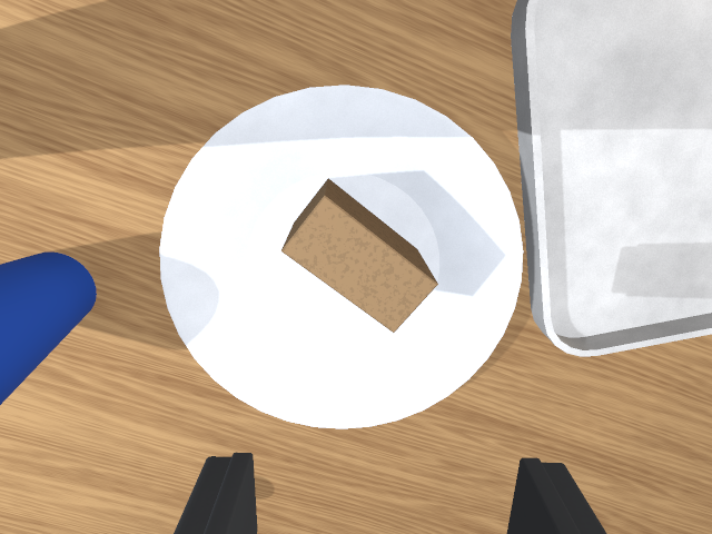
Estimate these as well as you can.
**Compare the depth of the plate at (x=293, y=314) and the box at (x=359, y=256); which is closer to the camera? Answer in a sentence.**
Pretty sure it's the box.

**Compare the depth of point (x=417, y=7) and point (x=530, y=354); which is closer to the camera? Answer in a sentence.**
Pretty sure it's point (x=417, y=7).

**Compare the depth of point (x=269, y=458) and the tray at (x=615, y=169); which is closer to the camera? Answer in a sentence.**
Pretty sure it's the tray at (x=615, y=169).

**i need the depth for point (x=421, y=25)
Tell me briefly.**
Looks like 245 mm.

